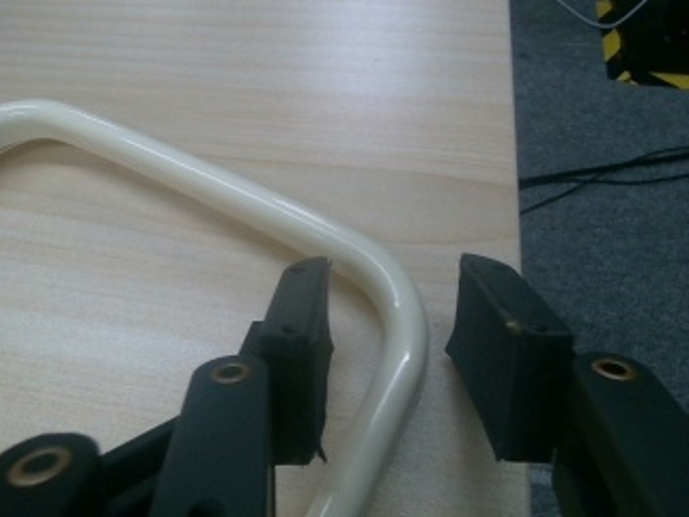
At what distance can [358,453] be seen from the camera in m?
0.098

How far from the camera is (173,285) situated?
13.1cm

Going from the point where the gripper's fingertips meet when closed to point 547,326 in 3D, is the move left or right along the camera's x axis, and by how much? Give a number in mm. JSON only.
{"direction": "right", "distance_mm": 20}

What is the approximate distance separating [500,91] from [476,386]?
0.390 feet

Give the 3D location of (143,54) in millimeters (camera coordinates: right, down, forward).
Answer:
(-79, -80, 185)

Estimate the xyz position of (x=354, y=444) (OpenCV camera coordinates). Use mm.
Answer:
(2, 39, 98)

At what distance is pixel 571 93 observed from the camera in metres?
1.139

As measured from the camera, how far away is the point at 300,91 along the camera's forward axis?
0.553ft

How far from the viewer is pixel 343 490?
92 millimetres

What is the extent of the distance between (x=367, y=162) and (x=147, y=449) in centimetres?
10.8

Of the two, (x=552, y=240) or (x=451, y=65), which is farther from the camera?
(x=552, y=240)

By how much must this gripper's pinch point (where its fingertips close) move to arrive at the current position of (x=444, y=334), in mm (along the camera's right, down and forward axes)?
(15, 13, 7)

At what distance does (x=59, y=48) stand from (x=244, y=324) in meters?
0.151

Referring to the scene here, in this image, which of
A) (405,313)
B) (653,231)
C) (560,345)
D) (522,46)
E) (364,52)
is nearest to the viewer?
(560,345)

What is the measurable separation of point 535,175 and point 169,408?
1041 mm

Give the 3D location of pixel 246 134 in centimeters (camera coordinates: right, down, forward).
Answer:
(-3.3, -4.2, 15.9)

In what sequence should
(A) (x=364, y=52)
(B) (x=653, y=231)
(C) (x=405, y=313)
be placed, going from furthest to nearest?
(B) (x=653, y=231)
(A) (x=364, y=52)
(C) (x=405, y=313)

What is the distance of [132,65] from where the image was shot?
18.1 cm

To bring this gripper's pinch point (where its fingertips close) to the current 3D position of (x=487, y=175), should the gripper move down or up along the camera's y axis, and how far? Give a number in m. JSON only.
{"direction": "up", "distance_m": 0.032}

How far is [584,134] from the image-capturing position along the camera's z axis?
3.516 ft

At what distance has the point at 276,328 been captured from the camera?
74 millimetres

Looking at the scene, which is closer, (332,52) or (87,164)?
(87,164)

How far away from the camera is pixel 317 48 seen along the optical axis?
0.591 feet

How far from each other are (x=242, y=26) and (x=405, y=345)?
6.18 inches

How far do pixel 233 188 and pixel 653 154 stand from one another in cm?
117.6

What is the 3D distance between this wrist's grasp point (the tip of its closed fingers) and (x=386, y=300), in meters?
0.005

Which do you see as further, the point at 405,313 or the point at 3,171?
the point at 3,171
